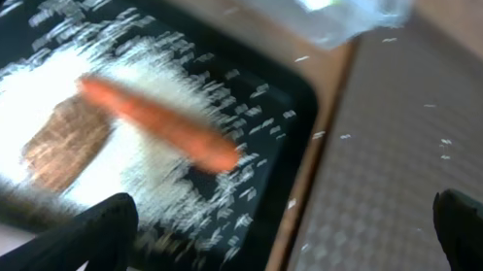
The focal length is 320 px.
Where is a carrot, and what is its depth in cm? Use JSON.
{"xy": [204, 145], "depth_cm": 24.3}
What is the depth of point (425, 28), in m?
0.439
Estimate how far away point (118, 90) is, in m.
0.235
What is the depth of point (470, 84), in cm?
45.3
